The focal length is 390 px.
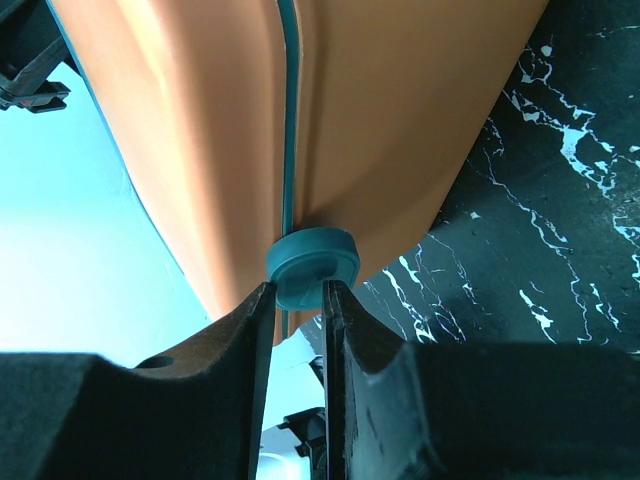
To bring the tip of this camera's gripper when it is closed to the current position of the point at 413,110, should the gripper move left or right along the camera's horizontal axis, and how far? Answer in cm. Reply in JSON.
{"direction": "right", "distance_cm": 4.2}

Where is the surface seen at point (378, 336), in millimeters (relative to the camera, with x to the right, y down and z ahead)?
(13, 21, 89)

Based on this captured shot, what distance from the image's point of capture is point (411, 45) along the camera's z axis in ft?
0.385

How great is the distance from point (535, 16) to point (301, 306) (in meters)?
0.148

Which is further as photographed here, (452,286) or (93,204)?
(93,204)

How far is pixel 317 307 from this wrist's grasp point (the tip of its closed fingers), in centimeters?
1.6

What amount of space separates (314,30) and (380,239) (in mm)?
140

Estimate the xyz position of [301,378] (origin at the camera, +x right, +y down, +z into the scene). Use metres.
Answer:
(-0.036, 0.248, 0.724)

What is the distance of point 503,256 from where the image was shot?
0.235 metres

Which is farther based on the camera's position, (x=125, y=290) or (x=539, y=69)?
(x=125, y=290)

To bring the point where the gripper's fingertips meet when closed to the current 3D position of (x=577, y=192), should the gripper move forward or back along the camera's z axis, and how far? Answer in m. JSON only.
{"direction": "forward", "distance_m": 0.031}

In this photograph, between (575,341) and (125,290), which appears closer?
(575,341)

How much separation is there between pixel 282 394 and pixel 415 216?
0.567 metres

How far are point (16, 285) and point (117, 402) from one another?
0.745 metres

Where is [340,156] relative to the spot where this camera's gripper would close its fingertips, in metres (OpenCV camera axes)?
(0.015, -0.046, -0.016)

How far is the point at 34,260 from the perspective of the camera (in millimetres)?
631

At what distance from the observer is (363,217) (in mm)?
180

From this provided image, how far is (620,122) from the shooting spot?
15.3 cm

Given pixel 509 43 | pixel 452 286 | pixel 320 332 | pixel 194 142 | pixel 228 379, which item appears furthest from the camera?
pixel 320 332

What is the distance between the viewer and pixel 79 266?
0.649 m

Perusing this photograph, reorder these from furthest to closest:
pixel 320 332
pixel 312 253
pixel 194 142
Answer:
1. pixel 320 332
2. pixel 312 253
3. pixel 194 142

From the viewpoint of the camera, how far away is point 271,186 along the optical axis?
12.2 cm

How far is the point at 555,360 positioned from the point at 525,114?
18.1cm

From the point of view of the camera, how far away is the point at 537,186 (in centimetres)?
19.5

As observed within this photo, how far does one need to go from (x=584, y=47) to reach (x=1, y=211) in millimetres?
786

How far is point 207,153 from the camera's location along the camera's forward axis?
10.4 centimetres

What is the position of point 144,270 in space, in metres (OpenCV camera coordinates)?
(-0.305, 0.046, 0.677)
